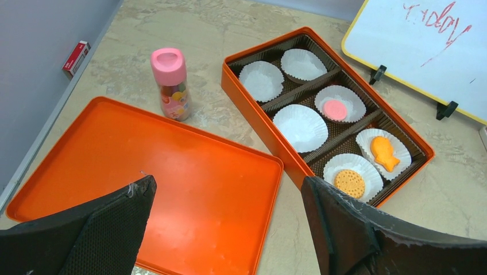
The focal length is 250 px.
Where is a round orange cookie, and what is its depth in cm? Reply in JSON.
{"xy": [349, 182], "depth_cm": 38.1}
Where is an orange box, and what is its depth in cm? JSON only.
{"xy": [270, 129], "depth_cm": 37.0}
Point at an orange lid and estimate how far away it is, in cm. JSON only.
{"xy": [189, 172], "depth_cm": 36.7}
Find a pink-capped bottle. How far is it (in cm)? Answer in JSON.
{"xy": [171, 83], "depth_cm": 31.9}
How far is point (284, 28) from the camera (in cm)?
54.7
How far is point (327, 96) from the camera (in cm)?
45.0
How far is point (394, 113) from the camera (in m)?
0.400
